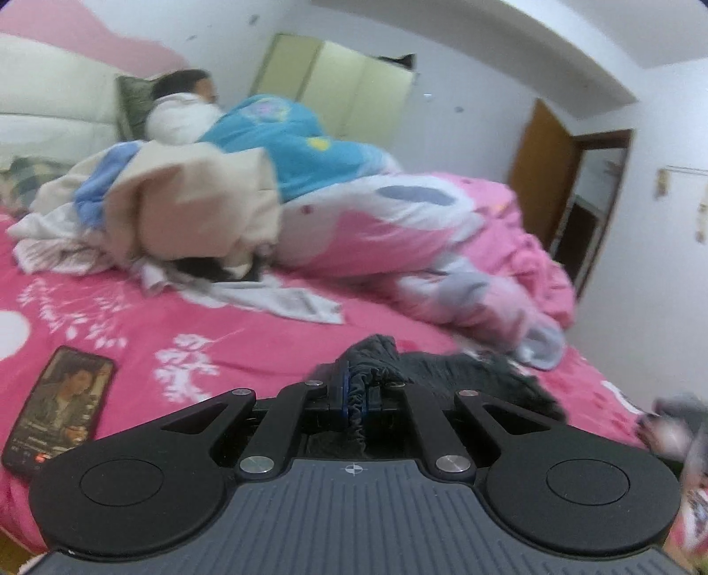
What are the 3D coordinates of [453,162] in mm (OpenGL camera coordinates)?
(787, 1031, -2430)

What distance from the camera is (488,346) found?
72.5 cm

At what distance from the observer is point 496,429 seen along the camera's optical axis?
7.1 cm

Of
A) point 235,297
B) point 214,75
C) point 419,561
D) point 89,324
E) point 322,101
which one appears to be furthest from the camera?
point 322,101

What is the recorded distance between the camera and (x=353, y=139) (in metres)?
2.057

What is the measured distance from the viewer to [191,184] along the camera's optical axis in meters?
0.400

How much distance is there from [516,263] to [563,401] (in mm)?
545

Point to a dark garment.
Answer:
(464, 376)

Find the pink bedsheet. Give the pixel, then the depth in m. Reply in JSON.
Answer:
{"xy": [186, 318], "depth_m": 0.411}

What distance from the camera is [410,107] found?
7.535 ft

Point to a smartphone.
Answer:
(56, 408)

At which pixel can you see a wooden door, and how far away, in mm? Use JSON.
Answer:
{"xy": [544, 167], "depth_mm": 2253}

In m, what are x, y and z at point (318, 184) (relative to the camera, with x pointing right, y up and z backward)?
(-0.077, 0.231, -0.687)

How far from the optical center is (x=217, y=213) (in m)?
0.439

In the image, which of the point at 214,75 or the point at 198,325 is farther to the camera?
the point at 214,75

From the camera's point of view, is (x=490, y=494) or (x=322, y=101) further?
(x=322, y=101)

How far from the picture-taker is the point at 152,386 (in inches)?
10.54

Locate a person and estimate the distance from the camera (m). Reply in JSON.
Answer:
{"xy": [273, 133], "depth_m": 0.641}

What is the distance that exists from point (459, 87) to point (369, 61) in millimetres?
855

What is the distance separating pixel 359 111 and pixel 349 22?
97.5 centimetres

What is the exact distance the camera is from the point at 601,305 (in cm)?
171.7

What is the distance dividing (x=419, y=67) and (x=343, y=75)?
77.4cm
